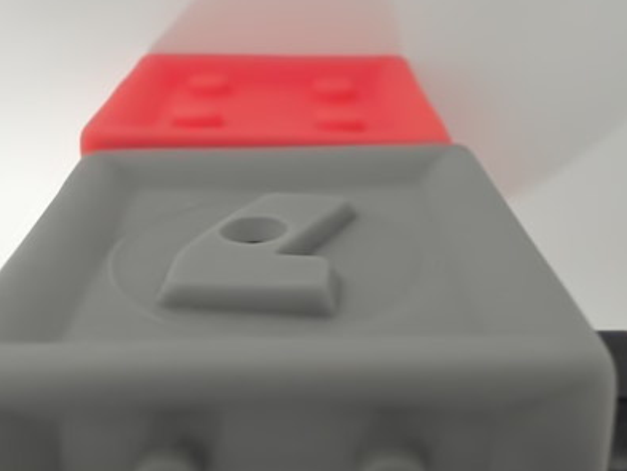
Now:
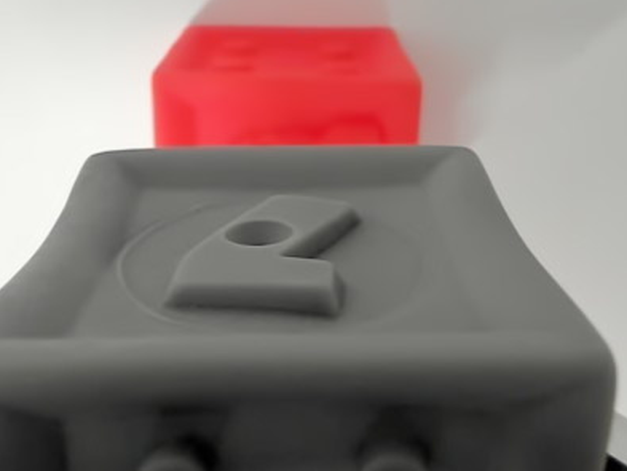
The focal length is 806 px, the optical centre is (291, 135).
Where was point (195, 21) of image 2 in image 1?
[154, 49]
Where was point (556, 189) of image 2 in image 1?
[602, 249]
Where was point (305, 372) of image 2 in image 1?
moved
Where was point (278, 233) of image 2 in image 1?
moved
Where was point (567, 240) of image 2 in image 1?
[616, 311]
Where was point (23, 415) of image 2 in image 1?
on the gripper
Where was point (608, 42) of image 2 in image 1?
out of view
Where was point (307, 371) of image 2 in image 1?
moved
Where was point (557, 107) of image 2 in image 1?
[605, 150]
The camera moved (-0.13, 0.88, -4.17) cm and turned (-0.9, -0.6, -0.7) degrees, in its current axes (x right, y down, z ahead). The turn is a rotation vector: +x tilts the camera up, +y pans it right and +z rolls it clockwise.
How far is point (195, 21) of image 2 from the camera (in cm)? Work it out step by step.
Match in image 1: (154, 49)
Lens distortion: small
With the camera's turn undone = (154, 49) rotated by (0.9, 0.6, 0.7) degrees = (164, 35)
Shift in x = 164 - 195 = -31 px
Pixels from centre = 164 - 291 = -127 px
Depth = (focal length · move right - pixels from centre · move ahead) / shift = (806 · (-0.13) - (-127) · (-4.17)) / (-31) = (-104.78 - 529.59) / (-31) = -634.37 / (-31) = 20.5 cm
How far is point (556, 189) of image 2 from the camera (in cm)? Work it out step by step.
Match in image 1: (602, 249)
Lens distortion: small
With the camera's turn undone = (602, 249) rotated by (0.9, 0.6, 0.7) degrees = (610, 240)
Shift in x = 610 - 556 = 54 px
Pixels from centre = 610 - 291 = 319 px
Depth = (focal length · move right - pixels from centre · move ahead) / shift = (806 · (-0.13) - 319 · (-4.17)) / 54 = (-104.78 - (-1330.23)) / 54 = 1225.45 / 54 = 22.7 cm
